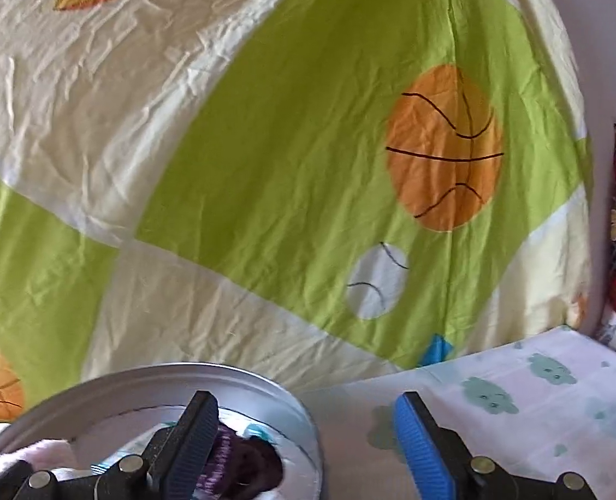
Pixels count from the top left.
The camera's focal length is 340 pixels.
Need depth of the surface at column 432, row 253 from the camera. -> 0.305 m
What distance is there between the surface at column 443, row 367 and the surface at column 258, row 307? -> 0.196 m
From where this photo was taken, how far away is the surface at column 259, row 105? -> 0.255 m
Please report the distance between the lens and the surface at column 443, row 367. -> 0.309 m
how far away is the surface at column 374, row 118 from the camera in this shot -> 0.282 m
